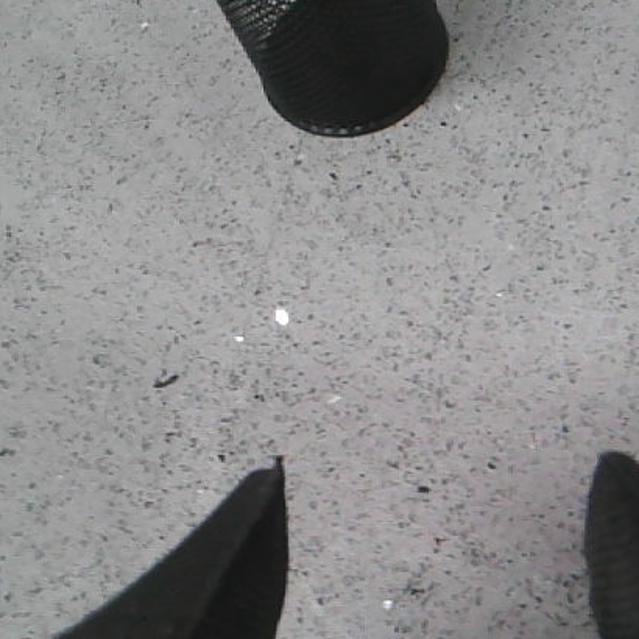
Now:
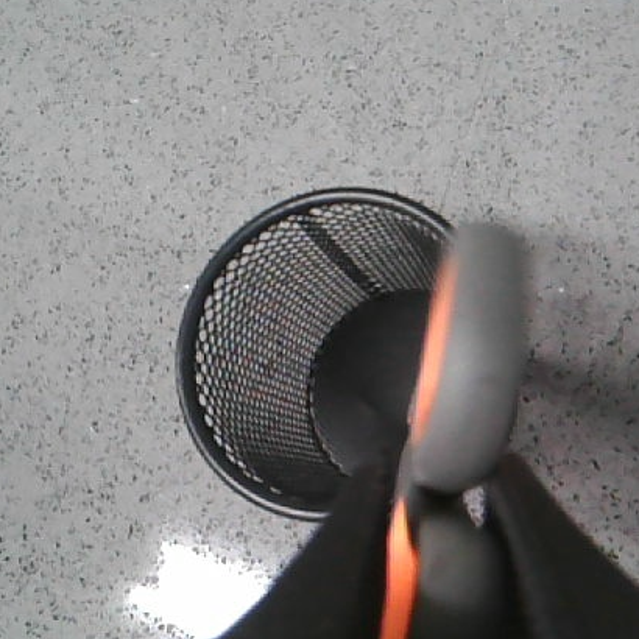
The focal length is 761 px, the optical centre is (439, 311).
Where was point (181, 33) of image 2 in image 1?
out of view
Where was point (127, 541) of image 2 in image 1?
[110, 213]
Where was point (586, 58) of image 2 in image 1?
out of view
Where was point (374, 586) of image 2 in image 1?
on the gripper
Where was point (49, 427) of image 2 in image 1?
[31, 145]
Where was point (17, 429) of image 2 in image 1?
[1, 152]
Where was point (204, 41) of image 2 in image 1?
out of view
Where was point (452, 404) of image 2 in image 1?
out of view
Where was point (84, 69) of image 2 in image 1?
out of view
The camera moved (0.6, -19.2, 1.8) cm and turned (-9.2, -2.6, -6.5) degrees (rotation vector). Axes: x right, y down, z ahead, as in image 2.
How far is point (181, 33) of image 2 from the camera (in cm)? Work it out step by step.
In image 1: out of view, so can't triangulate
Estimated depth ≈ 35.0 cm
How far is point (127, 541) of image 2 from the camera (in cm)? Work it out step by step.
In image 1: (110, 213)
Lens distortion: small
With the camera's turn undone = (110, 213) rotated by (9.2, 2.6, 6.5) degrees = (159, 52)
Disparity in y = 52 - 541 = -489 px
Pixels from centre = 52 - 311 = -259 px
Depth = (focal length · move down - pixels from centre · move ahead) / disparity = (761 · (-19.2) - (-259) · 1.8) / (-489) = (-14611.2 - (-466.2)) / (-489) = -14145 / (-489) = 28.9 cm
